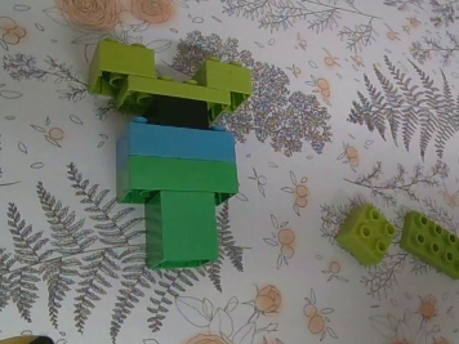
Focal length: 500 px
Operator: To push the green brick near column 182, row 236 closer to the green block near column 365, row 236, which way in the camera image should the gripper shove it, right or left?
Robot: Right
Operator: If the green block near column 365, row 236 were slid straight up to the top edge of the photo, would it still be in the right half?
Robot: Yes
